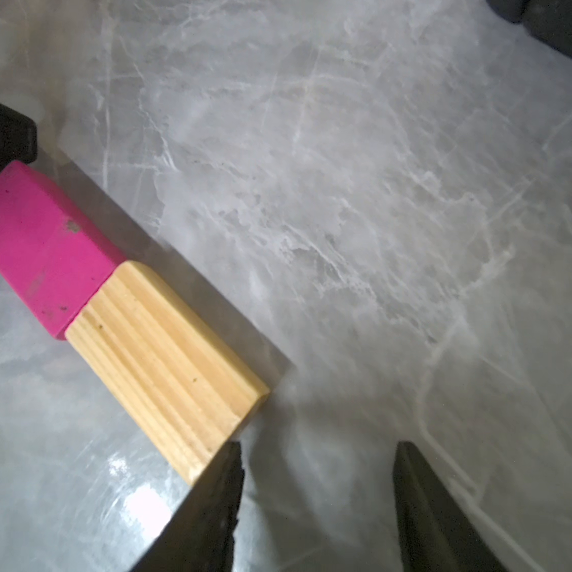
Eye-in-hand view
The plain wood block at (161,359) sits 5.3 cm from the gripper's fingertips.
With respect to the gripper tips, the lateral displacement of the magenta block at (40,243) is 9.3 cm to the left.
In the eye-in-hand camera, the up/down gap between the gripper's aim and the magenta block at (40,243) is 4.4 cm up.
